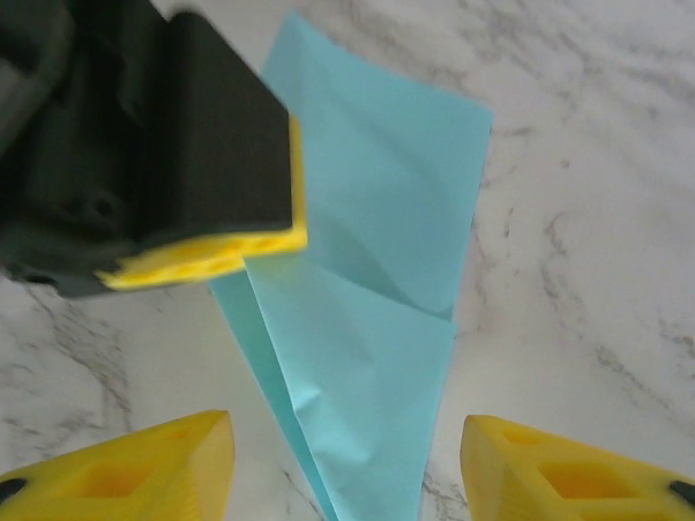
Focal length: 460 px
Point (397, 83) and point (388, 344): which one is nearer to the camera?
Point (388, 344) sits closer.
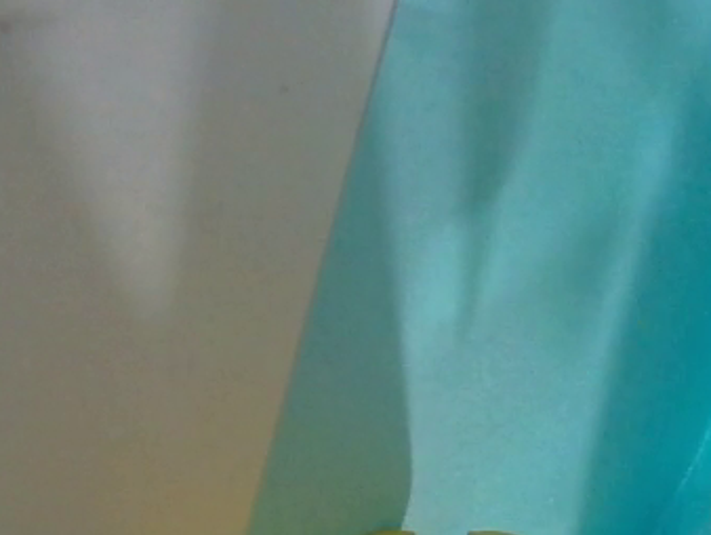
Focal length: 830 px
Point (581, 508) and point (53, 270): which one is nearer to the camera?
Point (53, 270) sits closer.
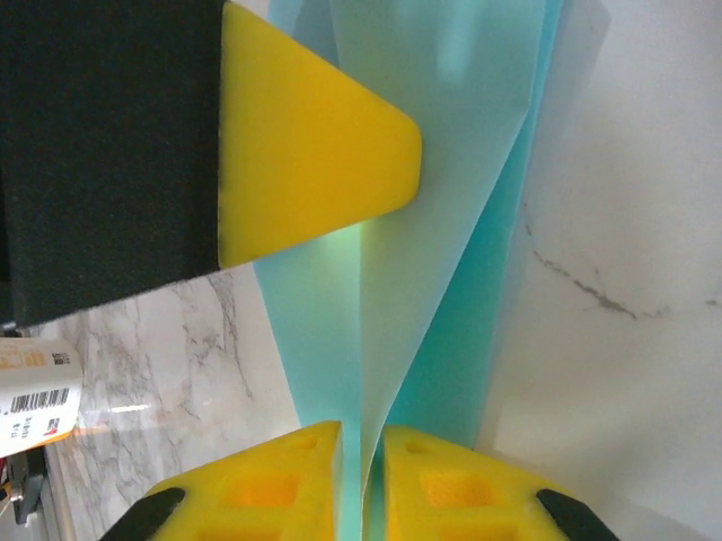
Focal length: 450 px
Point (700, 414) and point (24, 406): which one is nearer to the camera?
Point (700, 414) sits closer.
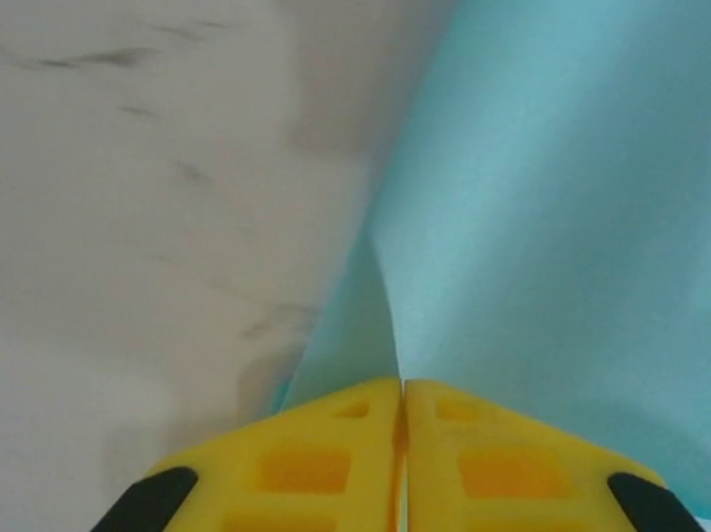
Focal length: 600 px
Point (255, 200) and point (612, 389): which one is nearer to the camera?
Point (255, 200) sits closer.
